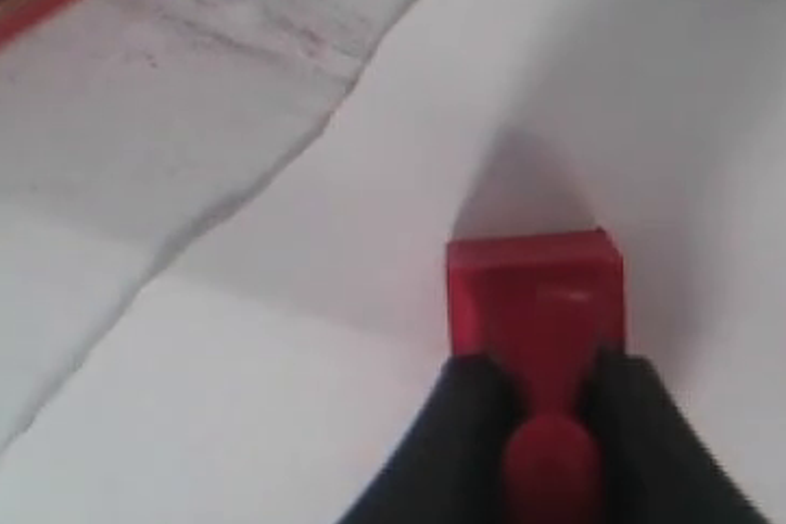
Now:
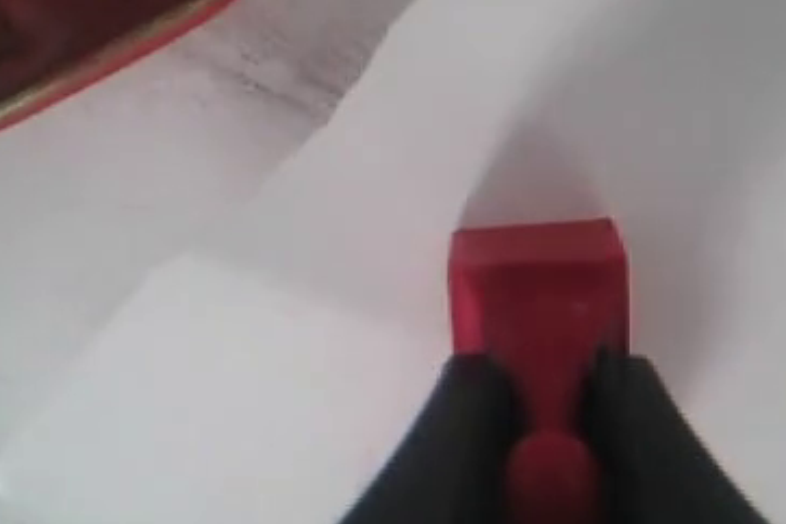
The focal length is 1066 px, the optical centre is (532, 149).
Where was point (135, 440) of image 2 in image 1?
[107, 468]
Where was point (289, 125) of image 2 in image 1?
[260, 77]
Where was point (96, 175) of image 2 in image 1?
[33, 155]
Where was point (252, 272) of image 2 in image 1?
[230, 258]
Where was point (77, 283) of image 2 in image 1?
[21, 287]
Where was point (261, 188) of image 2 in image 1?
[232, 156]
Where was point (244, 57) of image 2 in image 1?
[198, 1]
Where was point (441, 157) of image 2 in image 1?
[444, 103]
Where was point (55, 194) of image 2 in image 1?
out of view
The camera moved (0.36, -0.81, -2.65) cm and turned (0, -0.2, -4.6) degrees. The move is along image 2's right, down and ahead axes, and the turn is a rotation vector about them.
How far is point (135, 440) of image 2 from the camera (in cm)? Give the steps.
In image 1: (107, 468)
Lens distortion: small
Without the rotation = (107, 468) rotated by (0, 0.2, 4.6) degrees = (87, 433)
Shift in x = 87 - 135 = -48 px
Pixels from centre = 87 - 532 = -445 px
Depth = (focal length * move right - pixels from centre * move ahead) / shift = (1066 * 0.36 - (-445) * (-2.65)) / (-48) = (383.76 - 1179.25) / (-48) = -795.49 / (-48) = 16.6 cm
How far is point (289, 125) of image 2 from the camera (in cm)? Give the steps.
In image 1: (260, 77)
Lens distortion: small
Without the rotation = (260, 77) rotated by (0, 0.2, 4.6) degrees = (271, 56)
Shift in y = 56 - 125 = -69 px
Pixels from centre = 56 - 149 = -93 px
Depth = (focal length * move down - pixels from centre * move ahead) / shift = (1066 * (-0.81) - (-93) * (-2.65)) / (-69) = (-863.46 - 246.45) / (-69) = -1109.91 / (-69) = 16.1 cm
